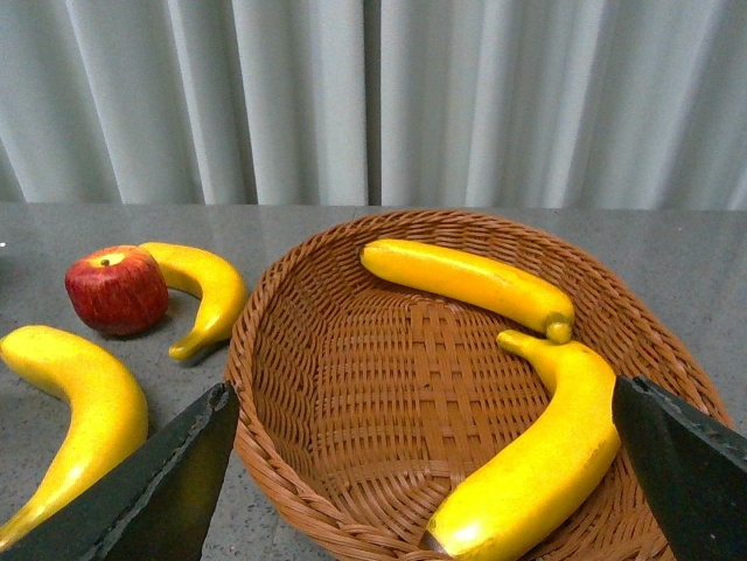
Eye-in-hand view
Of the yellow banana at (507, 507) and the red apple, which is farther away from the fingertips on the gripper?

the red apple

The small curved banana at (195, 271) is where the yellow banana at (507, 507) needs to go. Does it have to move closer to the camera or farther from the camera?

farther

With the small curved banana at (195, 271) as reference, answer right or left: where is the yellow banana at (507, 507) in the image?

right

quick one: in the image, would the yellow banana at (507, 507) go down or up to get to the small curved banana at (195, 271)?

up

